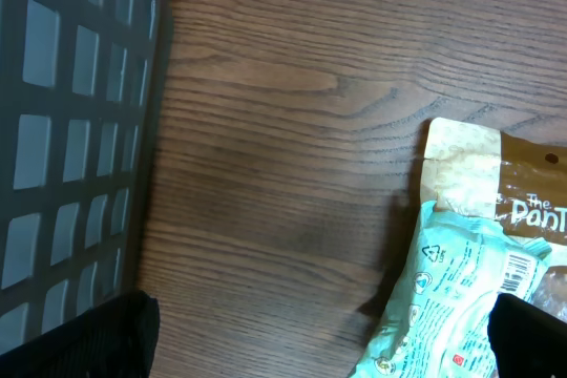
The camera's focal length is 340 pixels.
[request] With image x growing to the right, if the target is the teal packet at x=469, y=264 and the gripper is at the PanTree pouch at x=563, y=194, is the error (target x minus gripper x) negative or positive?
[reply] Negative
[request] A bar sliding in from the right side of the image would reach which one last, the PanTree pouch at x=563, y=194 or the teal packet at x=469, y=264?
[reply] The teal packet
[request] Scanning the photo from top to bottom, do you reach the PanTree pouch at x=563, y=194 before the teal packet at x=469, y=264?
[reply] Yes
